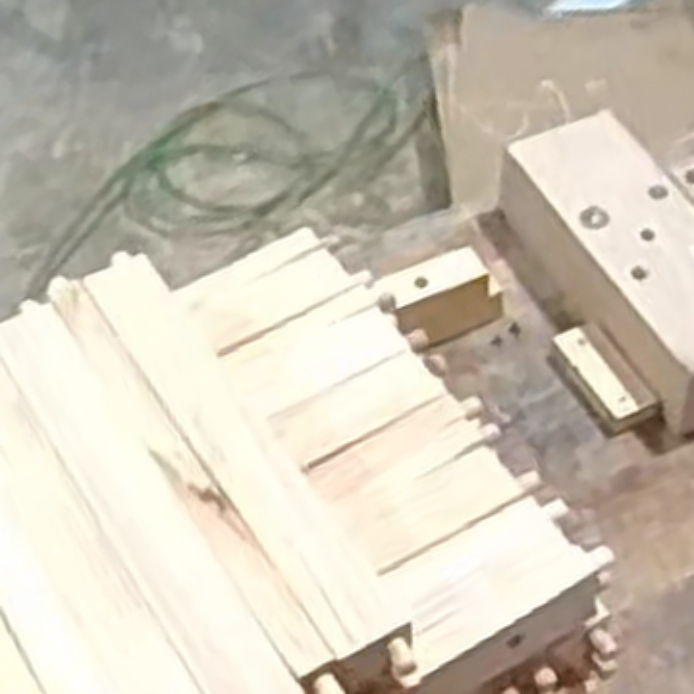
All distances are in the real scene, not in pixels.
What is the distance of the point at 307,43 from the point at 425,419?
1.943 meters

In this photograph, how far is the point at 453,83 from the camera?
218.9 cm

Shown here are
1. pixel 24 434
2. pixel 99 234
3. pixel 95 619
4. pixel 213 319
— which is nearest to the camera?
pixel 95 619

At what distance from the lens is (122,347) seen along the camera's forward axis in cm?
71.2

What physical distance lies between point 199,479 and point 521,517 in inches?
5.85

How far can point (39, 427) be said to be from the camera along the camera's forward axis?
68.5 centimetres

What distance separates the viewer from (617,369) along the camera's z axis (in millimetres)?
927

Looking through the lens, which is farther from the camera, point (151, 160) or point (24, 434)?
point (151, 160)

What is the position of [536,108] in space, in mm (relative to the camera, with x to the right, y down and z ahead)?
(275, -345, 2150)

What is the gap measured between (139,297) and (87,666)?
0.651 feet

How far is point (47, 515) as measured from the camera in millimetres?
652

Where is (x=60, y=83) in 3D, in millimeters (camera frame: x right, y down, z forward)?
(-453, -418, 2423)

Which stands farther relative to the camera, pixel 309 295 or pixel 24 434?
pixel 309 295

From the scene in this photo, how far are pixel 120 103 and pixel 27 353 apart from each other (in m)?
1.722

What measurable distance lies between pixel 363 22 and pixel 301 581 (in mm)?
2100

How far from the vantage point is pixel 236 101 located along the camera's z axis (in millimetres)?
2308

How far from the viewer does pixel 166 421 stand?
2.236 feet

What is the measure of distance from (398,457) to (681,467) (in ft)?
0.852

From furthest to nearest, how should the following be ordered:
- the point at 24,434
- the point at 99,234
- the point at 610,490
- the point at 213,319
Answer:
the point at 99,234 > the point at 610,490 > the point at 213,319 > the point at 24,434

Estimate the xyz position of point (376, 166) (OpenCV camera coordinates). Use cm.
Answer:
(4.6, -27.4, 227.7)

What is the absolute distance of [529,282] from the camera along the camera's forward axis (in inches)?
40.07

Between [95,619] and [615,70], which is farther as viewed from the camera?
[615,70]

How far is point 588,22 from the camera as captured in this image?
2.263 metres
